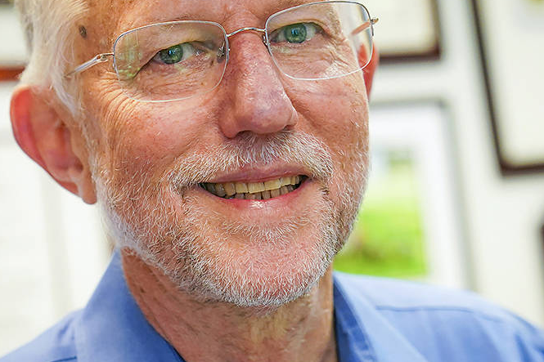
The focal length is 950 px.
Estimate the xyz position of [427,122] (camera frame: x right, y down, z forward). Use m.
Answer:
(0.33, -0.13, 2.00)

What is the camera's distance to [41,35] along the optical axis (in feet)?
3.53

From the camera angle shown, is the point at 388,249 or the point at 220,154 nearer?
the point at 220,154

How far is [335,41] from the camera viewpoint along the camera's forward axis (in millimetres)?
1034

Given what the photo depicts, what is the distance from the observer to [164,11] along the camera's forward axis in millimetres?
946

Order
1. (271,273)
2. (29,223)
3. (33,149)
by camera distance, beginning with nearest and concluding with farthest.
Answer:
1. (271,273)
2. (33,149)
3. (29,223)

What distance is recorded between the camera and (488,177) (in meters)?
2.03

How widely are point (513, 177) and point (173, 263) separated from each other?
1263 millimetres

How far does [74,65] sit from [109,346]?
1.00 feet

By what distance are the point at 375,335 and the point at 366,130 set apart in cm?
25

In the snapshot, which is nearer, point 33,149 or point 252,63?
point 252,63

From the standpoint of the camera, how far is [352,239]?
6.44ft

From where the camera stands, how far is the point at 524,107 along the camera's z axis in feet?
6.75

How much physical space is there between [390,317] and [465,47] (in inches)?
39.9

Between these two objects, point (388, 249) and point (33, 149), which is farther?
point (388, 249)

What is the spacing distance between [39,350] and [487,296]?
3.93 ft

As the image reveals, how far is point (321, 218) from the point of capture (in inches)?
38.4

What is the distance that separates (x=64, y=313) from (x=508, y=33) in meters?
1.11

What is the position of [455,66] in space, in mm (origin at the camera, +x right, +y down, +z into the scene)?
(398, -248, 2035)

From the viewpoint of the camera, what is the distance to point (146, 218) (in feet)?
3.14

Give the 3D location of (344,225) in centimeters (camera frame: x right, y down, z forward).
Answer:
(8, 5, 100)

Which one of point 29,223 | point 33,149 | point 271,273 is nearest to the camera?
point 271,273

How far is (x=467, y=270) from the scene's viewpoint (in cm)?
200
